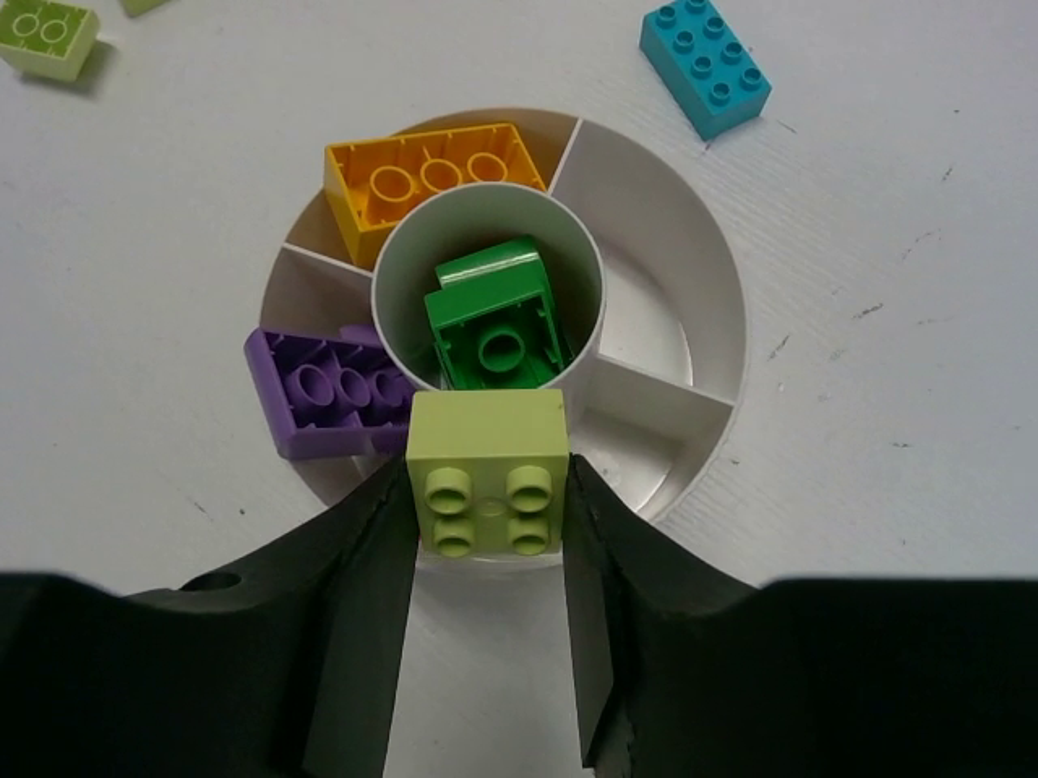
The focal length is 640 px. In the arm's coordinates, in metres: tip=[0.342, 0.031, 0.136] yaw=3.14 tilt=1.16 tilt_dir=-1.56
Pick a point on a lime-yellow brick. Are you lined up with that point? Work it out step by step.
Lime-yellow brick: pixel (487, 470)
Spot straight below the gripper: (492, 468)
Gap right in the image ≈ 0.000 m
Gap up in the image ≈ -0.003 m
Image right, in the arm's axes = (cos(yaw), sin(yaw)) = (cos(3.14), sin(3.14)) = (-1.000, 0.002)
Image up, in the arm's axes = (-sin(yaw), cos(yaw)) = (-0.002, -1.000)
Move = gap right * image right + gap up * image up = 0.000 * (-1.000, 0.002) + (-0.003) * (-0.002, -1.000) = (0.000, 0.003) m
Goal = tip + move = (0.342, 0.031) + (0.000, 0.003) = (0.342, 0.034) m
Length of the move = sqrt(0.000^2 + 0.003^2) = 0.003 m
Lined up (within 0.02 m)? 0.003 < 0.02, so yes
